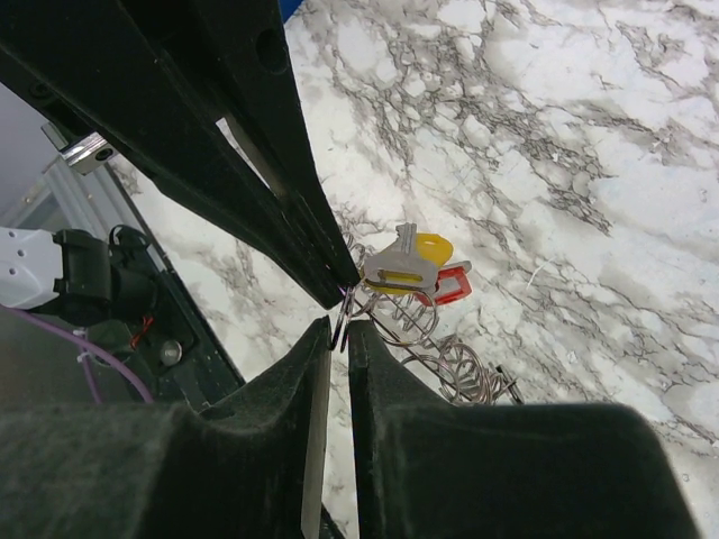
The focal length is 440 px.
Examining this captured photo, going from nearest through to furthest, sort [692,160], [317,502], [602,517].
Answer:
[602,517]
[317,502]
[692,160]

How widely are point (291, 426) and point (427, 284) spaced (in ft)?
0.311

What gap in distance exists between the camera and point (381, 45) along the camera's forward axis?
1.701ft

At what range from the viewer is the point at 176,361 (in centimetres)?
51.7

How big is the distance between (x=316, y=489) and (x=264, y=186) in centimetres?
7.6

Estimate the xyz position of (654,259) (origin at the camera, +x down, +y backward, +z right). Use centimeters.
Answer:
(-1.0, -38.7, 25.9)

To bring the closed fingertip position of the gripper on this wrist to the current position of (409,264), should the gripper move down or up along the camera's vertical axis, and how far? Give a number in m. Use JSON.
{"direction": "up", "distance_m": 0.021}

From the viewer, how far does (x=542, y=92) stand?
0.447m

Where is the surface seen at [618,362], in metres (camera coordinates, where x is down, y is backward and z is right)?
(0.079, -0.380, 0.223)

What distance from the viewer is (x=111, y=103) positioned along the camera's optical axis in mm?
87

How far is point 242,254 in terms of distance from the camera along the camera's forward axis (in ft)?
1.716

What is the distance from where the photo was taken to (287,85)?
10.9cm

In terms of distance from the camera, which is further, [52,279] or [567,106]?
[567,106]

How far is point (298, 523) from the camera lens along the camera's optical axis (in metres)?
0.073

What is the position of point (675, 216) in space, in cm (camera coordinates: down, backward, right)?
(-4.9, -38.8, 27.9)

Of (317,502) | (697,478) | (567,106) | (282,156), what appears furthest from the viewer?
(567,106)

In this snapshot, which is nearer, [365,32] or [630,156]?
[630,156]

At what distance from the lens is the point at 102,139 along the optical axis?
0.141 m

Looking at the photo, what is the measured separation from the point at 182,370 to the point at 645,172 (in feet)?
1.731

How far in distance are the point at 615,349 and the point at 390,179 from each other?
27.2cm

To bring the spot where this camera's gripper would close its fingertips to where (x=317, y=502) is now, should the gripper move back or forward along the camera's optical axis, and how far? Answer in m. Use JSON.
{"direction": "back", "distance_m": 0.054}

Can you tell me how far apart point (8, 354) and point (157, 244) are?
27.7 cm

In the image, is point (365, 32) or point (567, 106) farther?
point (365, 32)

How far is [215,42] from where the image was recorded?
9.2 centimetres

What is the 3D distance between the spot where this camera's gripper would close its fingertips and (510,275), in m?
0.312

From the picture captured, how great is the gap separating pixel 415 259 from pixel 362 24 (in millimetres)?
478

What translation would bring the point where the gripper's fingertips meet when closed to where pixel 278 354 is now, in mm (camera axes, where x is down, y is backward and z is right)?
(72, -334, -84)
